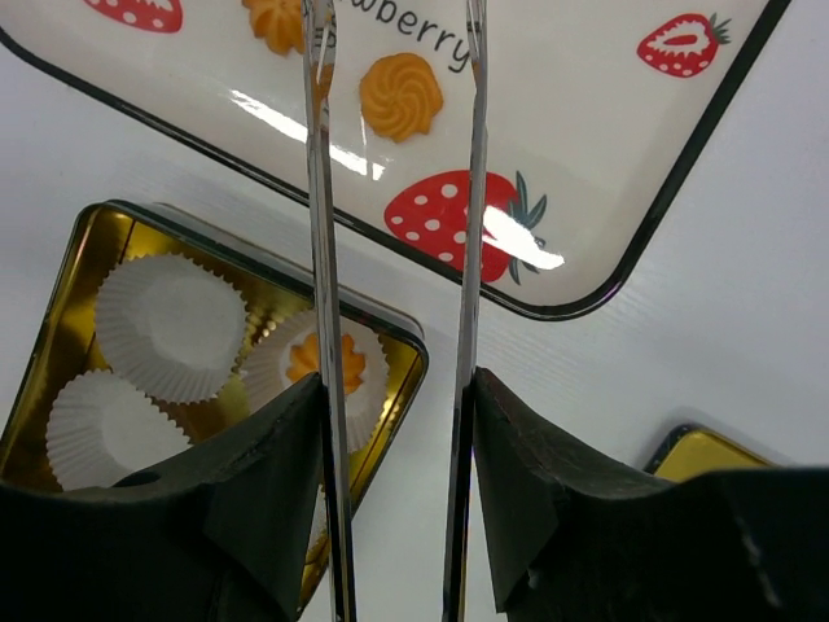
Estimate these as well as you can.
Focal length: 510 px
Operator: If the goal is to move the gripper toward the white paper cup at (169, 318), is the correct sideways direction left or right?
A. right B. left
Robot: B
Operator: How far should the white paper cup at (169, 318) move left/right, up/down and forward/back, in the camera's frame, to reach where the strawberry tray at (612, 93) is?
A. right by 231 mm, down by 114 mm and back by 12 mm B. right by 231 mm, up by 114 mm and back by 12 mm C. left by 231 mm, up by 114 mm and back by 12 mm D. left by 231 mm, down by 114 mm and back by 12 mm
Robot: B
